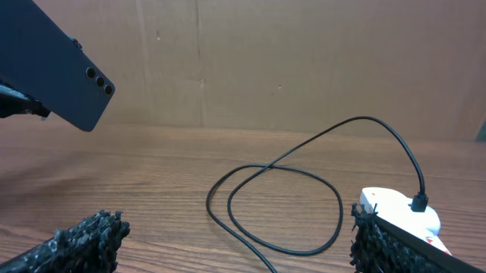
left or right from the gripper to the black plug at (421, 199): right
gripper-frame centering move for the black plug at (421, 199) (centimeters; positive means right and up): (20.1, -10.8)
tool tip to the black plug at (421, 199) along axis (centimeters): 14.9
